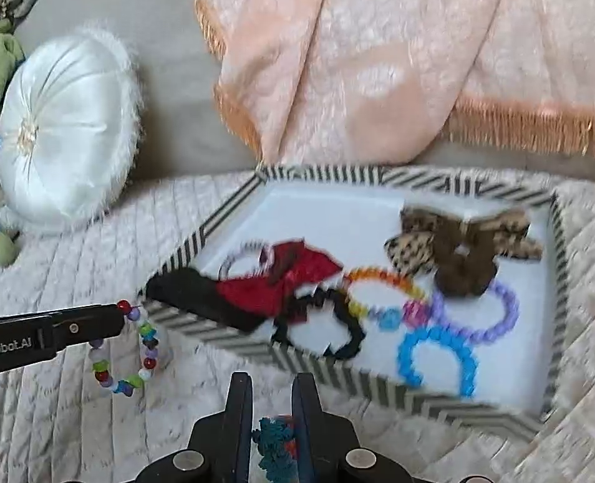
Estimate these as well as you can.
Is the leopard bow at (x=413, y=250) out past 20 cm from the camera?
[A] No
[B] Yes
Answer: B
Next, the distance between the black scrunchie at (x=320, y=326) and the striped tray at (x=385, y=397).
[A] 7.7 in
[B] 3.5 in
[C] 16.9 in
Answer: B
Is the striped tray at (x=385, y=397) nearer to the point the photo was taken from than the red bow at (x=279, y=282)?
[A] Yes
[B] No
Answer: A
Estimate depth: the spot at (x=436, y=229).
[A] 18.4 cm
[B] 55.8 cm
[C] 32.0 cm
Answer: C
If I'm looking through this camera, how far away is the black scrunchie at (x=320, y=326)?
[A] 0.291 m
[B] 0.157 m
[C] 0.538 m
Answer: A
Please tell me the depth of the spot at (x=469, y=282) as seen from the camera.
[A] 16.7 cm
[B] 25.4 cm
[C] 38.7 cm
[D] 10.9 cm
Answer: B
